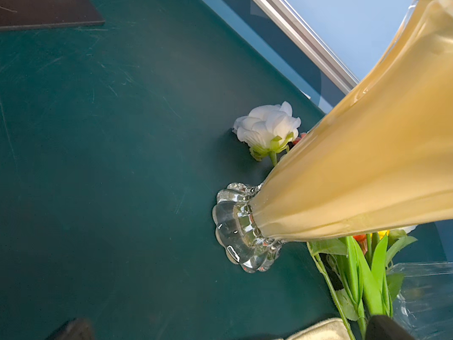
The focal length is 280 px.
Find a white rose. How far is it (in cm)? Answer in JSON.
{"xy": [266, 129], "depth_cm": 31.1}
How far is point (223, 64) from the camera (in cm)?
38.9
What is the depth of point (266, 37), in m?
0.495
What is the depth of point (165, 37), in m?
0.333
